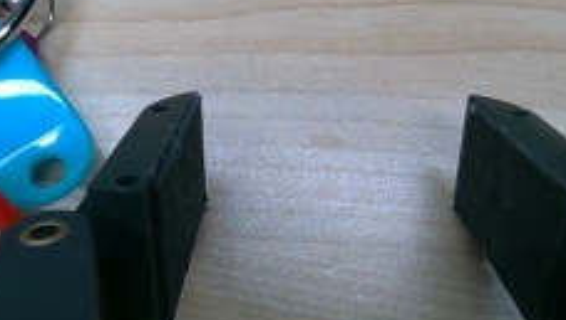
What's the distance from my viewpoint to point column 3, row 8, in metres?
Approximately 0.121 metres.
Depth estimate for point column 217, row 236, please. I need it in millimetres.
That's 107 millimetres.
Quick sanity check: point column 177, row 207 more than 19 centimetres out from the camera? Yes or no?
No
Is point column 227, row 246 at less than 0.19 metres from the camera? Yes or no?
Yes
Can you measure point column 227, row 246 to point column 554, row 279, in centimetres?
Around 5.8 centimetres.
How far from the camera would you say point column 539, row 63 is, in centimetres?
Roughly 12.5 centimetres from the viewpoint.
